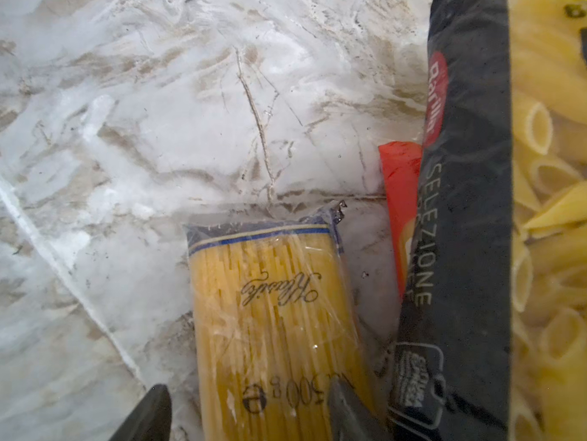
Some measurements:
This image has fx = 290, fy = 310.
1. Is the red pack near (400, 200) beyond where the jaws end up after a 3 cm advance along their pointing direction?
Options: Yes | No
Yes
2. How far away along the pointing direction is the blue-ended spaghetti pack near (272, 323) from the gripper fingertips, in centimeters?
2.7 cm
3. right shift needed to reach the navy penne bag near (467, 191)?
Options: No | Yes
Yes
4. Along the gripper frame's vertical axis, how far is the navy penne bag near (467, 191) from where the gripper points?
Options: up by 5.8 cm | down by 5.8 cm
up by 5.8 cm
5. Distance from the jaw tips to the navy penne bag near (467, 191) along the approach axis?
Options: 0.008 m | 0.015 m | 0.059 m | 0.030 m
0.030 m
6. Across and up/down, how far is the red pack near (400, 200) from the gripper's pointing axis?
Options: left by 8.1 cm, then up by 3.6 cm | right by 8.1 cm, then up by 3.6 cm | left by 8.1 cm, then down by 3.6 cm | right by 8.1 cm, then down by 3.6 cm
right by 8.1 cm, then up by 3.6 cm
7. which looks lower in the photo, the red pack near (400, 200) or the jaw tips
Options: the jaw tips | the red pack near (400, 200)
the jaw tips
